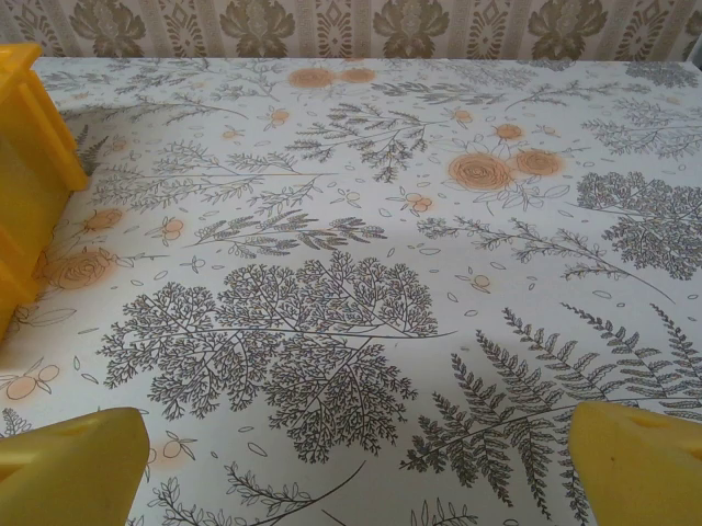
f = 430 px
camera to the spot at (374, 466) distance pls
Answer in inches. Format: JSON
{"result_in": 6.3}

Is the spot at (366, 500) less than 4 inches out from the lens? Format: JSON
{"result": false}

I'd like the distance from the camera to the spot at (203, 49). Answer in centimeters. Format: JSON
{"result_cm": 41.1}

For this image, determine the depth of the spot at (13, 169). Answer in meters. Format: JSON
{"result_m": 0.212}

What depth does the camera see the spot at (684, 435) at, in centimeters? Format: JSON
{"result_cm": 7.3}

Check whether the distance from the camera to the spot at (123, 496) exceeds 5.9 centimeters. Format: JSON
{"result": true}

